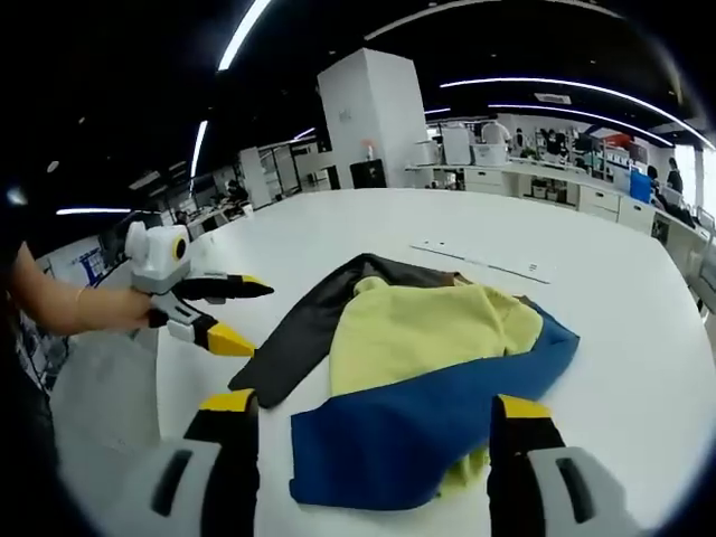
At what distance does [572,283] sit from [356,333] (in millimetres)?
358

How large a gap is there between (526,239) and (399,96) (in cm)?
312.5

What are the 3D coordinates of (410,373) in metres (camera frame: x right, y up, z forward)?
(0.038, -0.081, 0.208)

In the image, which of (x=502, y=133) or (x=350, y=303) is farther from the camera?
(x=502, y=133)

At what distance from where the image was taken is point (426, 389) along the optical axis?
166mm

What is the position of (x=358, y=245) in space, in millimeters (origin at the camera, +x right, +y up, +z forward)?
(-26, 97, 555)

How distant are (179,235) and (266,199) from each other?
626.7 cm

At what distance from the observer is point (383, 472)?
0.12 m

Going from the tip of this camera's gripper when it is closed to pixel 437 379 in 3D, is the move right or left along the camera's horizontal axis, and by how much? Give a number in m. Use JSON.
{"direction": "right", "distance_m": 0.043}

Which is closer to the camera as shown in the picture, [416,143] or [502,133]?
[416,143]

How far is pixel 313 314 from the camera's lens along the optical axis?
335mm

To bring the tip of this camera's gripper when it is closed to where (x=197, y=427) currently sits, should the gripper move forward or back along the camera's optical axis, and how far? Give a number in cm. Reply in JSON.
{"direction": "back", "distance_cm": 6.8}

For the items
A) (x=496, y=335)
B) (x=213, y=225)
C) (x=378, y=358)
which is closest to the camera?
(x=496, y=335)

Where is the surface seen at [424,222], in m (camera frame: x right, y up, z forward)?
(0.149, 0.175, 0.614)

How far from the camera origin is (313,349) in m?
0.28

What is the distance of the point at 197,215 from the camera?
4.41 metres

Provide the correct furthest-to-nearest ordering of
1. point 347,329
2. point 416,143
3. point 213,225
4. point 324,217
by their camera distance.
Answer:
point 213,225 > point 416,143 > point 324,217 > point 347,329

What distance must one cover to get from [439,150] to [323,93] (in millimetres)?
2004

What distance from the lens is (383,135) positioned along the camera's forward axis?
7.849 ft

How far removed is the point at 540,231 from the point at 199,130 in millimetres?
5233

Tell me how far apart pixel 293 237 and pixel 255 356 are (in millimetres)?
519

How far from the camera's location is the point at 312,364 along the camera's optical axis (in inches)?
10.14

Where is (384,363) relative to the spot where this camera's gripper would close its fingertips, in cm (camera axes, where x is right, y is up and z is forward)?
(0.3, -2.1, 10.0)

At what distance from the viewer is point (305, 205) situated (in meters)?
1.22

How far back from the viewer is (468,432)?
0.13 m

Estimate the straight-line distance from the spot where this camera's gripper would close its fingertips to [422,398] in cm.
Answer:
5.1

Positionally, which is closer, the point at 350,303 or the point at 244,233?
the point at 350,303
